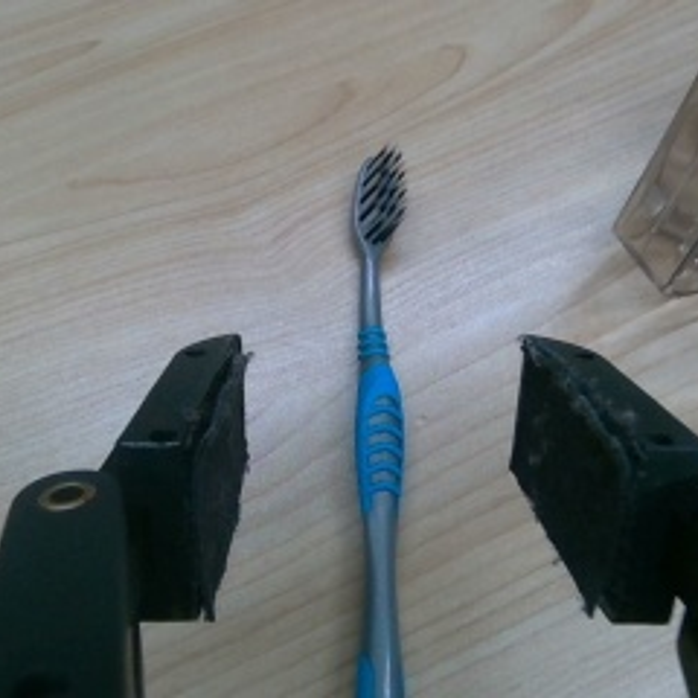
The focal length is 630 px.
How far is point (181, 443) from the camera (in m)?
0.07
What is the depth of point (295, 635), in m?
0.15
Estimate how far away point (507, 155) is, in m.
0.20
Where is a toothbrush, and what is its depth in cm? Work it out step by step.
Pixel: (379, 178)
Endpoints: (356, 423), (402, 423)
Apparent size = 402 - 356 = 46 px
Physical size ~ 1.2 cm
Depth = focal length * physical size / apparent size = 630 * 1.2 / 46 = 16.4 cm
